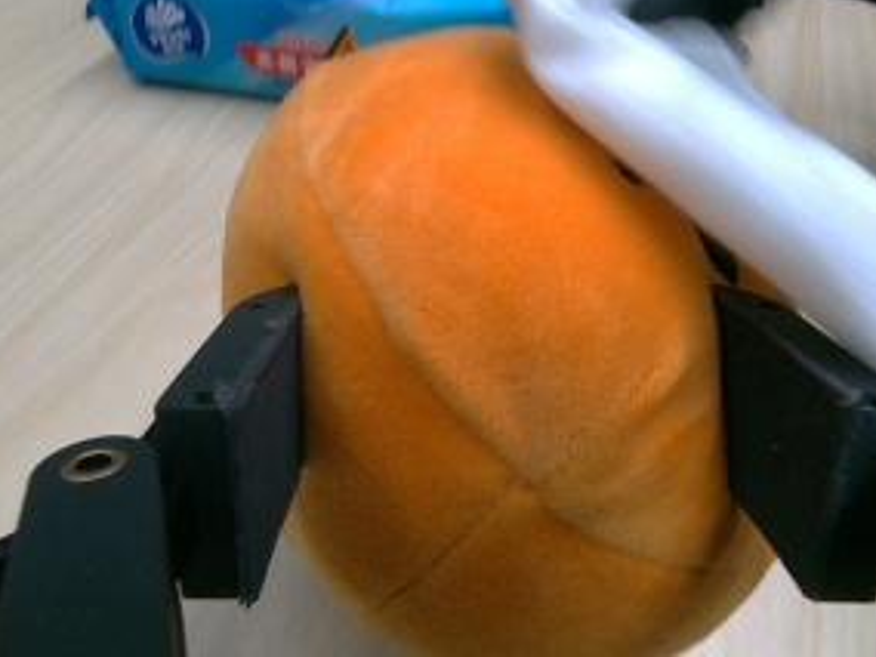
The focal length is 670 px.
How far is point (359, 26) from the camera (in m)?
0.25
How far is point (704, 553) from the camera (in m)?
0.08
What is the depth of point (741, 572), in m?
0.09
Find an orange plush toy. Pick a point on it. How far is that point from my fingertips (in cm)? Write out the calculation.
Where the fingertips would meet: pixel (505, 325), depth ≈ 11.2 cm
Orange plush toy: pixel (519, 525), depth ≈ 7.6 cm
Forward = object depth − fingertip depth = 7.6 − 11.2 = -3.6 cm
Right of the fingertips ≈ -0.2 cm
Down from the fingertips ≈ 2.1 cm
Distance = √(forward² + right² + down²) = √((-3.6)² + (-0.2)² + 2.1²) = 4.2 cm
